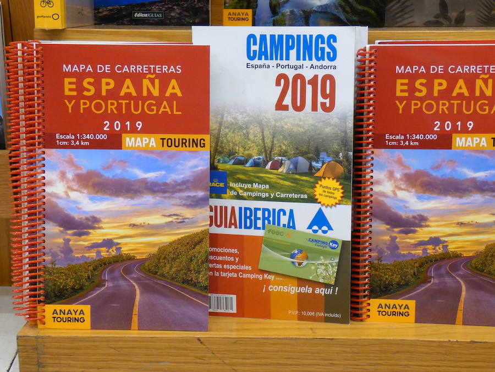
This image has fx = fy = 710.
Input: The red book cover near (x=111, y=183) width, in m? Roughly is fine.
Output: 0.16 meters
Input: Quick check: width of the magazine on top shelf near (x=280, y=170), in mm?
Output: 121 millimeters
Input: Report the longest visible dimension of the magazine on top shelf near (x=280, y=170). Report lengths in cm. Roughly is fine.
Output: 25 centimeters
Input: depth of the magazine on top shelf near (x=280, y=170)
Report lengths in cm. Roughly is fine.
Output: 62 centimeters
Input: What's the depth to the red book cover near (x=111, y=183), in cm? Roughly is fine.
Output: 61 centimeters
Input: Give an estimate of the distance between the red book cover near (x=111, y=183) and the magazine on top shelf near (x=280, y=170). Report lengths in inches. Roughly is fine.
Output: 6 inches
